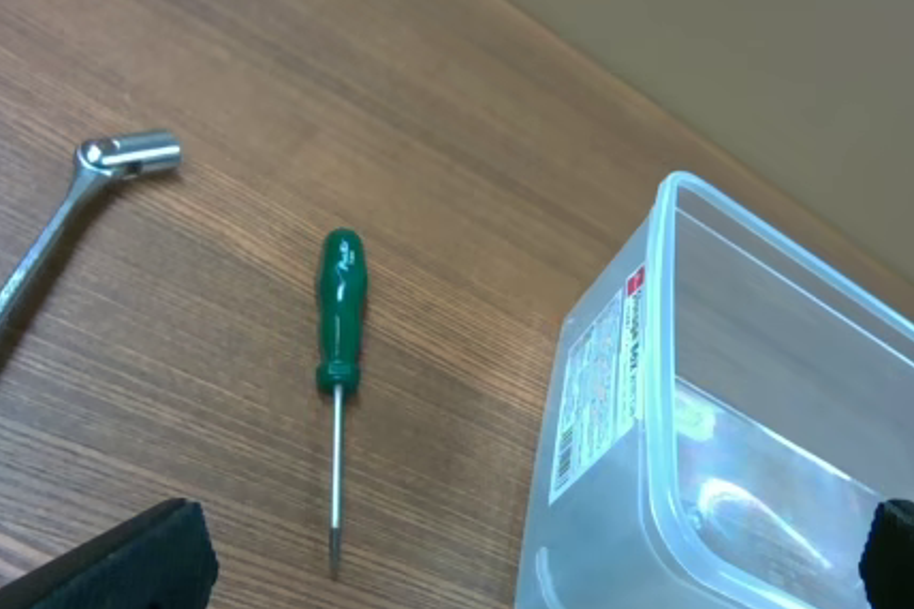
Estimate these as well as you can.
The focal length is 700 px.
[request] I need to center on the green-handled screwdriver at x=338, y=366. Shift left or right?
Options: right | left
[reply] left
[request] How much more forward travel do the fingers need to be level with the metal socket wrench at x=22, y=285?
Options: 0.066 m | 0.116 m | 0.037 m
[reply] 0.116 m
[request] What's the approach-axis offset to the green-handled screwdriver at x=338, y=366 from the fingertips?
Options: 0.142 m | 0.268 m
[reply] 0.142 m
[request] Give the lateral move that would center the gripper on the metal socket wrench at x=22, y=285.
Options: right: 0.157 m | left: 0.157 m
[reply] left: 0.157 m
